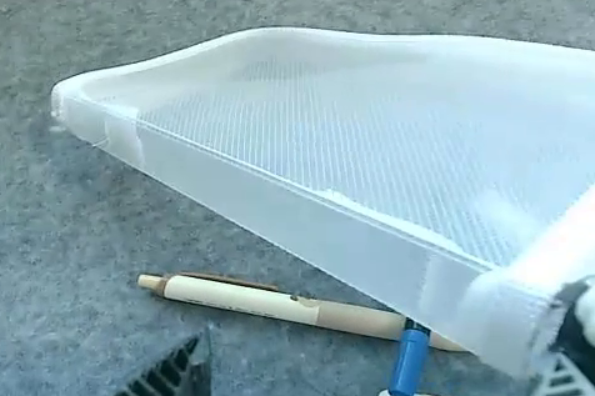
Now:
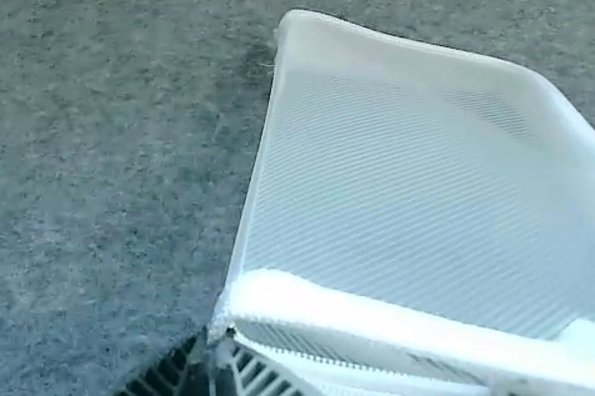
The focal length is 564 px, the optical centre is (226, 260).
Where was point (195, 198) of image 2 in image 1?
[79, 196]
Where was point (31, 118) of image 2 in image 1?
out of view
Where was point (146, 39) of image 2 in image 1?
[4, 57]
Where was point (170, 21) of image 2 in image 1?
[24, 36]
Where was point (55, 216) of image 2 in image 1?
out of view
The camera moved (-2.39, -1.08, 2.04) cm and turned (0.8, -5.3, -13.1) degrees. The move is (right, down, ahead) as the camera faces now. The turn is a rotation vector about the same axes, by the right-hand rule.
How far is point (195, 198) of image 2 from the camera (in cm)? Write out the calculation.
Same point in image 1: (79, 196)
Lens distortion: small
Without the rotation = (79, 196) rotated by (-0.8, 5.3, 13.1) degrees = (150, 180)
Shift in x = 150 - 195 = -45 px
Pixels from centre = 150 - 226 = -76 px
Depth = (focal length * move right - pixels from centre * move ahead) / shift = (564 * (-2.39) - (-76) * 2.04) / (-45) = (-1347.96 - (-155.04)) / (-45) = -1192.92 / (-45) = 26.5 cm
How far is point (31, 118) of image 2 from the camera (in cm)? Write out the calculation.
Same point in image 1: out of view, so can't triangulate
Depth: about 29.7 cm
